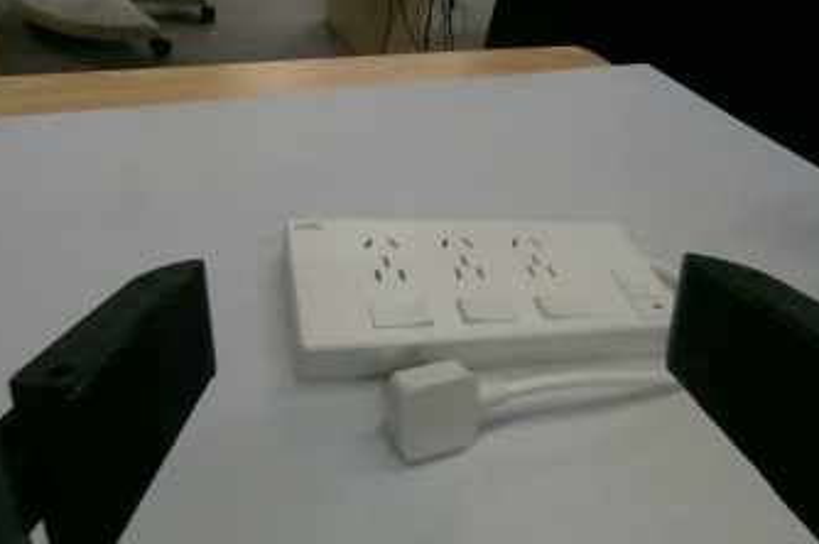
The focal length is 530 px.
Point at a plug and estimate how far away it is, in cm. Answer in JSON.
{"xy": [432, 390], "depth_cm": 21.2}
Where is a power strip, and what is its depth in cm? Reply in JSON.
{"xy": [486, 292], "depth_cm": 27.2}
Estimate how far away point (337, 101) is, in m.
0.442
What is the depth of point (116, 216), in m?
0.296
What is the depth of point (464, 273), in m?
0.281
